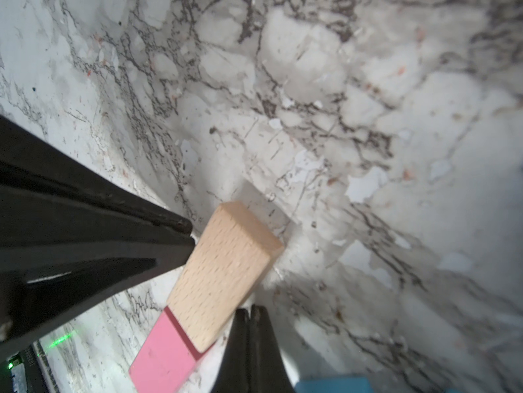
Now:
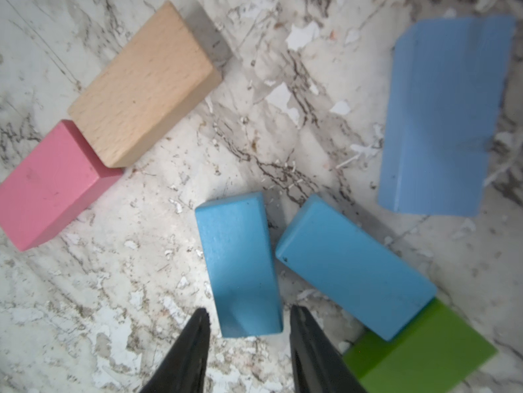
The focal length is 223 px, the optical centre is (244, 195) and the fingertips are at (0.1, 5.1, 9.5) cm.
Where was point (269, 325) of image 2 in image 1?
out of view
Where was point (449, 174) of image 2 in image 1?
out of view
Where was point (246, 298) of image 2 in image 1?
out of view
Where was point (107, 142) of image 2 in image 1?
[196, 329]
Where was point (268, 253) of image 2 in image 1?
out of view
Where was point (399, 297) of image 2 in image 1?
out of view
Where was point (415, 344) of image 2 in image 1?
out of view
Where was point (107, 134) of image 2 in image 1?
[195, 323]
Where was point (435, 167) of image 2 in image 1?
out of view
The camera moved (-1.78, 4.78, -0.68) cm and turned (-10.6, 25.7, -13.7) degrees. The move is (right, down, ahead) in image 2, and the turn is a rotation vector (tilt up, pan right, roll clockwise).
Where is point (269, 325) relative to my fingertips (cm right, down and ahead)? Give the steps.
In image 1: out of view, so can't triangulate
Estimated depth ~ 9.7 cm
Right of the camera ~ 1.1 cm
Down from the camera ~ 5.3 cm
Offset = (right, down, depth) - fingertips = (1.1, 5.3, 9.7) - (0.1, 5.1, 9.5) = (1.0, 0.2, 0.2) cm
Between the fingers? yes
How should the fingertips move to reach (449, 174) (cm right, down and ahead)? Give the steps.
In image 1: out of view, so can't triangulate
Estimated depth ~ 7.9 cm
Right of the camera = (x - centre x) * depth / focal length = (449 - 244) * 7.9 / 223 = 7.3 cm
Down from the camera = (y - centre y) * depth / focal length = (174 - 195) * 7.9 / 223 = -0.7 cm
Offset = (right, down, depth) - fingertips = (7.3, -0.7, 7.9) - (0.1, 5.1, 9.5) = (7.2, -5.8, -1.6) cm
Between the fingers? no
